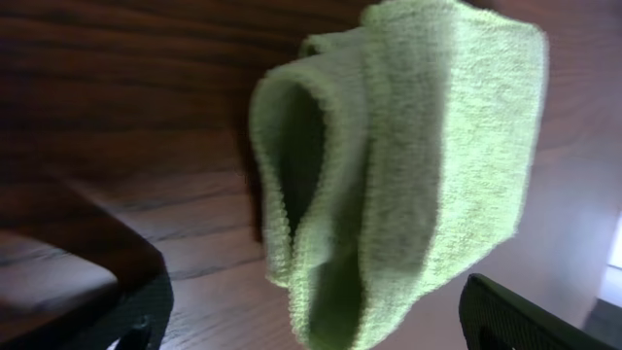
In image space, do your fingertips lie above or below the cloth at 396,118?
below

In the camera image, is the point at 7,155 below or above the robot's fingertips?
above

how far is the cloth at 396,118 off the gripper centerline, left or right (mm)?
right 21

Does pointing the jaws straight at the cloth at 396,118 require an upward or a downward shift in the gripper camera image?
up

